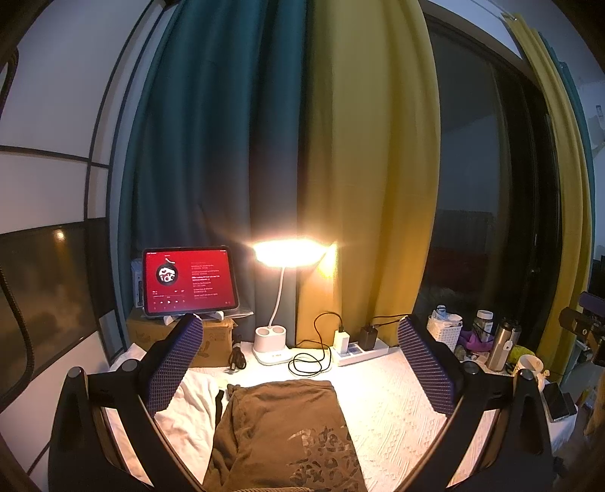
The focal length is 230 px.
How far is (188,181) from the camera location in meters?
0.57

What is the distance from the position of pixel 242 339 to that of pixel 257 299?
151mm

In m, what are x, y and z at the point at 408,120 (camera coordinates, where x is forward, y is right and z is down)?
(0.499, 0.283, -0.343)

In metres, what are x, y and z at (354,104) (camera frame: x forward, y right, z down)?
(0.469, 0.128, -0.350)

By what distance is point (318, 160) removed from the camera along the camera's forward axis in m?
0.52

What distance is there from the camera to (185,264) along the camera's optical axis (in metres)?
0.54

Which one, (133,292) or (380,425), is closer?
(380,425)

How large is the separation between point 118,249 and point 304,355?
0.59 metres

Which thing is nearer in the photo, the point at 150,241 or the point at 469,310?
the point at 150,241

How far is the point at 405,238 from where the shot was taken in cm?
58.4

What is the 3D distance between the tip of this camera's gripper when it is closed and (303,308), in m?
0.53

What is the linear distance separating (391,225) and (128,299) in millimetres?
733

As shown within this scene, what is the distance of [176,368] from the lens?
0.08 m

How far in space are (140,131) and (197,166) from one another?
199mm

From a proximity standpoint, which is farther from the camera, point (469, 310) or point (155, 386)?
point (469, 310)

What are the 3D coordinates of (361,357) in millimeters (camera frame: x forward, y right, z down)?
(613, 177, 313)

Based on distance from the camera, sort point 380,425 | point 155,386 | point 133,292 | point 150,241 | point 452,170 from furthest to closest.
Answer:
point 452,170 > point 150,241 > point 133,292 > point 380,425 > point 155,386

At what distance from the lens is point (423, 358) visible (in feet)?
0.26

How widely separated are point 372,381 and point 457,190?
71.4 centimetres

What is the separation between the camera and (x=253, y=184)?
538 mm

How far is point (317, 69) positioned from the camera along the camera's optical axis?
0.46m

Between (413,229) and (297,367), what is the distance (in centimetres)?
48.5

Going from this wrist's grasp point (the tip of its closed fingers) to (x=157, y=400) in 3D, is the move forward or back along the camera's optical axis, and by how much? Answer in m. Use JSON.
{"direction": "back", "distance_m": 0.071}

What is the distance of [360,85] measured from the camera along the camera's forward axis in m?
0.46

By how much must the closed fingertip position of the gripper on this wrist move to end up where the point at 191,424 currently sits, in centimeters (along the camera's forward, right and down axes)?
(17.0, -20.1, 28.3)

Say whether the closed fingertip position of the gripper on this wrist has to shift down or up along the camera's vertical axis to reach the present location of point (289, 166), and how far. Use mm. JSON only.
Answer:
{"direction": "up", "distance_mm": 231}

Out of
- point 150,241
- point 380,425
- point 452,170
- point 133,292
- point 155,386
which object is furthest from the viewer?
point 452,170
